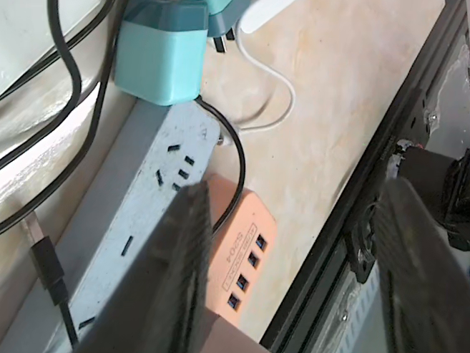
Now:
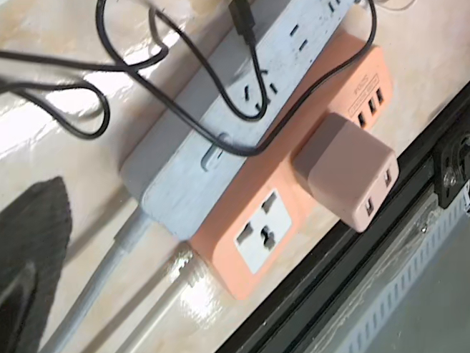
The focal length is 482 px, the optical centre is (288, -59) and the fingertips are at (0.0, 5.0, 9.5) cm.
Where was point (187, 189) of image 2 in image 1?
out of view
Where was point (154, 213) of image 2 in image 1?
out of view
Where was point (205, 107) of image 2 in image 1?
out of view
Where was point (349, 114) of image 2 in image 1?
[220, 301]
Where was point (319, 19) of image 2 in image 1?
[161, 211]
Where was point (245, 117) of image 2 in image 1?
out of view
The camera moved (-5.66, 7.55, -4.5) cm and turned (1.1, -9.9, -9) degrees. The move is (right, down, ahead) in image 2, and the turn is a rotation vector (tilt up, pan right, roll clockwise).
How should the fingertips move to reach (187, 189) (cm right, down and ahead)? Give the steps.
Match in image 1: out of view, so can't triangulate
Estimated depth ≈ 23.0 cm
Right of the camera ≈ -4.9 cm
Down from the camera ≈ 11.1 cm
From the fingertips = (right, down, depth) - fingertips = (-4.9, 11.1, 23.0) - (0.0, 5.0, 9.5) = (-4.9, 6.1, 13.5) cm
Is that point where the fingertips would close? no
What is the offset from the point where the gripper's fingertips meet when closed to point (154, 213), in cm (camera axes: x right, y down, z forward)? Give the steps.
Match in image 1: out of view, so can't triangulate
Estimated depth ≈ 21.9 cm
Right of the camera ≈ -6.1 cm
Down from the camera ≈ 11.6 cm
From the fingertips = (right, down, depth) - fingertips = (-6.1, 11.6, 21.9) - (0.0, 5.0, 9.5) = (-6.1, 6.6, 12.4) cm
Is that point where the fingertips would close? no
